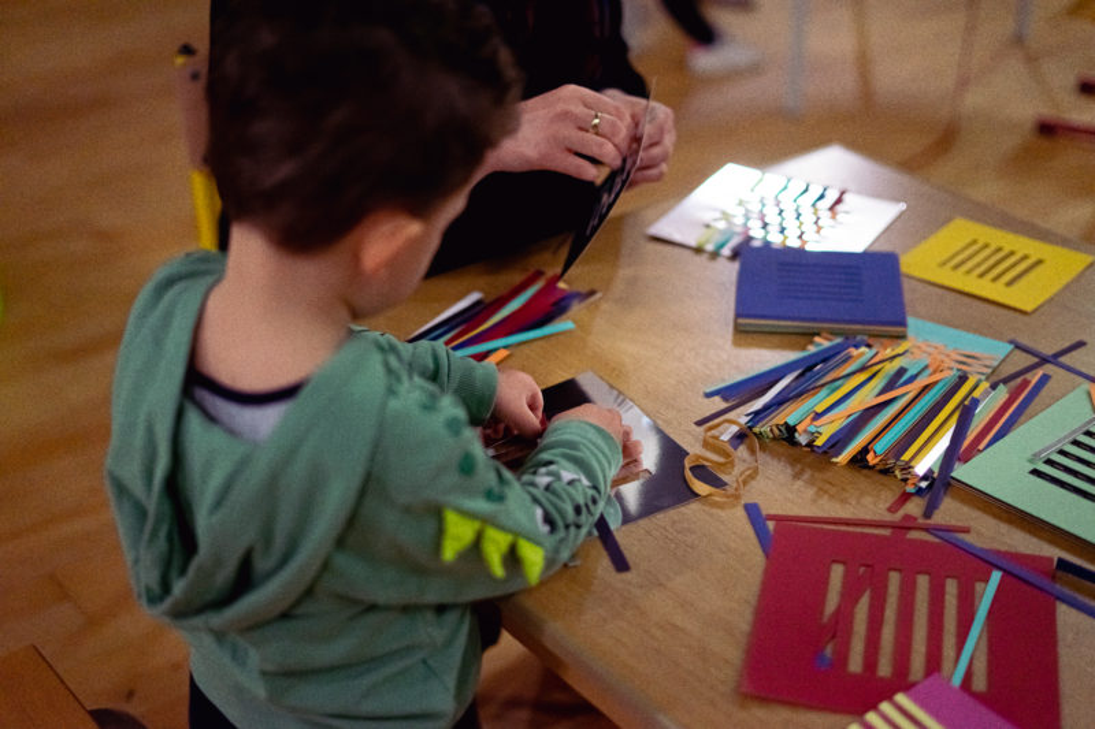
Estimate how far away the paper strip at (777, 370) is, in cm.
113.6
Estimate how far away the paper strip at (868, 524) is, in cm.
94.0
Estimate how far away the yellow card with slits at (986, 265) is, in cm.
130.3
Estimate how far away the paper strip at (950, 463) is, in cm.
100.4
